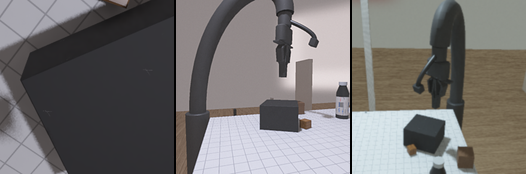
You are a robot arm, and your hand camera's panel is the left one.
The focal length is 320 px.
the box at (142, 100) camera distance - 0.198 metres
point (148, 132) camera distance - 0.206 metres
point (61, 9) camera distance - 0.251 metres
